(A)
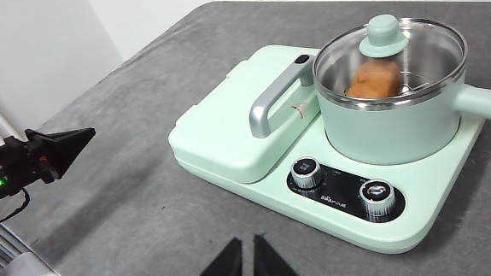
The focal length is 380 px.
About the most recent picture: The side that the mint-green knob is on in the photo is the right.
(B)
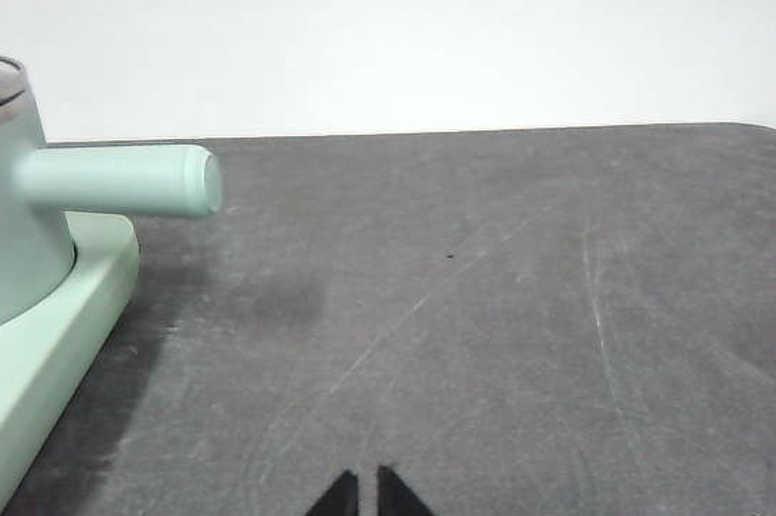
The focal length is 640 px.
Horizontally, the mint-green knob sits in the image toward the left.
